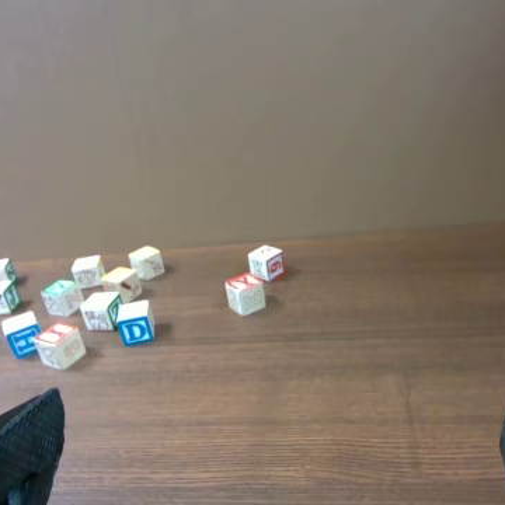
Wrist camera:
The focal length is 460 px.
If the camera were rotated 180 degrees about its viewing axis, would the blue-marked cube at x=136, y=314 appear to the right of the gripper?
Yes.
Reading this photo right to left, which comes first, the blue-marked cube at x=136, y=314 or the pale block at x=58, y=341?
The blue-marked cube.
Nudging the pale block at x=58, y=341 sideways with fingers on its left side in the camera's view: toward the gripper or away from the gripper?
Toward the gripper.
